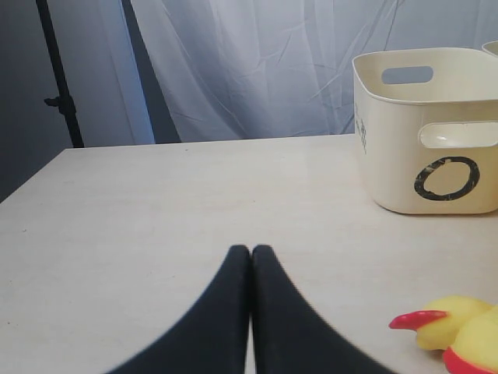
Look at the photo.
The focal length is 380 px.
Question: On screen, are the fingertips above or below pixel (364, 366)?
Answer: The fingertips appear above pixel (364, 366) in the camera image.

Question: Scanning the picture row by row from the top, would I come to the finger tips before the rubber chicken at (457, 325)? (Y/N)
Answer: Y.

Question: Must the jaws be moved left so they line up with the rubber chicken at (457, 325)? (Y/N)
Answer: N

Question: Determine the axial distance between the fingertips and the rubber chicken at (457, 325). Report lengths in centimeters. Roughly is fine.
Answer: 11cm more.

